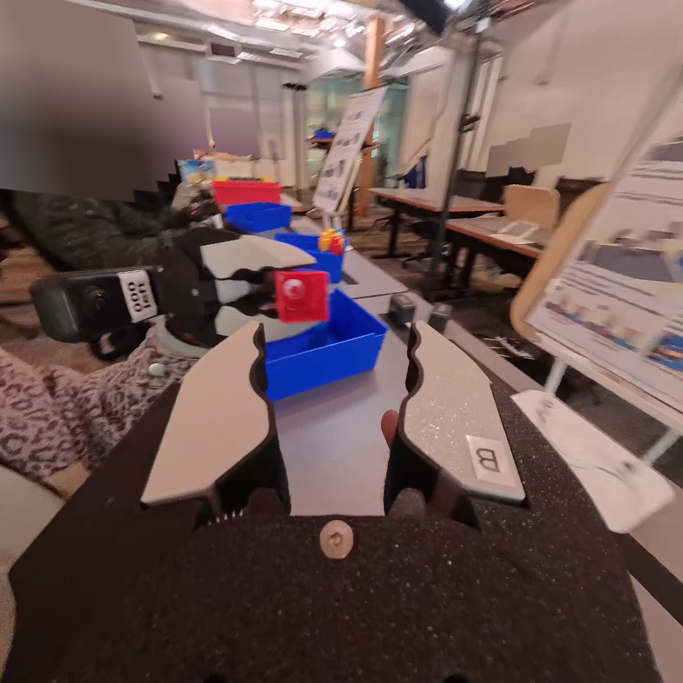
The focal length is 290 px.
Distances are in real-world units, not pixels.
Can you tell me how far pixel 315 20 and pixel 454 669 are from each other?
6688mm

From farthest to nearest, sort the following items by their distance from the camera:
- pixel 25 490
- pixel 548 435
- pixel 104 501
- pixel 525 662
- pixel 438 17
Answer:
pixel 438 17, pixel 548 435, pixel 25 490, pixel 104 501, pixel 525 662

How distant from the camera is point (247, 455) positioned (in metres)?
0.068

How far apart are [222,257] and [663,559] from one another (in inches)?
23.21

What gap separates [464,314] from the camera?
2.360 m

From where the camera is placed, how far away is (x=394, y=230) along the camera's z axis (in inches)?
133.71

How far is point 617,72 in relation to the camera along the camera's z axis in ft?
11.113

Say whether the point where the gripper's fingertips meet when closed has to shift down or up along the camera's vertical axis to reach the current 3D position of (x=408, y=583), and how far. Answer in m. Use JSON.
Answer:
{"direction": "down", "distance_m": 0.047}

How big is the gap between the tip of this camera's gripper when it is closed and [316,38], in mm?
6965

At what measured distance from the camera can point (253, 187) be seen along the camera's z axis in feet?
5.699

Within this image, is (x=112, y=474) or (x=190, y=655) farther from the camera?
(x=112, y=474)

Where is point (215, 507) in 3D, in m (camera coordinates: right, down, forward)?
(-0.028, 0.036, 0.063)

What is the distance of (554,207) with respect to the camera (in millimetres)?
1593

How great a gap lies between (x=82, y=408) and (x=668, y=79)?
18.536 ft

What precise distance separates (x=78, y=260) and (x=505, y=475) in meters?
1.069

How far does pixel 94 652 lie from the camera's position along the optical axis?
0.126 feet

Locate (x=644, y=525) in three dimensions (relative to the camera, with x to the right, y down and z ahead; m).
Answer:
(0.397, 0.241, 0.375)

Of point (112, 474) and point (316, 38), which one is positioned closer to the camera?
point (112, 474)

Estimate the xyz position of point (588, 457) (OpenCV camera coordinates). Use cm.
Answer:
(38.6, 18.1, 44.7)

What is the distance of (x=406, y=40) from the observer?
4111 mm

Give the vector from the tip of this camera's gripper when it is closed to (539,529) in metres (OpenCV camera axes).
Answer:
(0.040, 0.045, -0.089)

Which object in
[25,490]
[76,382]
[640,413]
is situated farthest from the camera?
[640,413]

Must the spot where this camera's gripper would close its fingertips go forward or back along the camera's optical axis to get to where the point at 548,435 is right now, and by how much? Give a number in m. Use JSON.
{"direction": "forward", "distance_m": 0.332}

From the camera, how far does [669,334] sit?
32.4 centimetres

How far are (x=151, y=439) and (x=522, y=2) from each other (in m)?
6.012

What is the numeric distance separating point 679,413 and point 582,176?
5111 millimetres

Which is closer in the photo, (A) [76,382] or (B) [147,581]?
(B) [147,581]
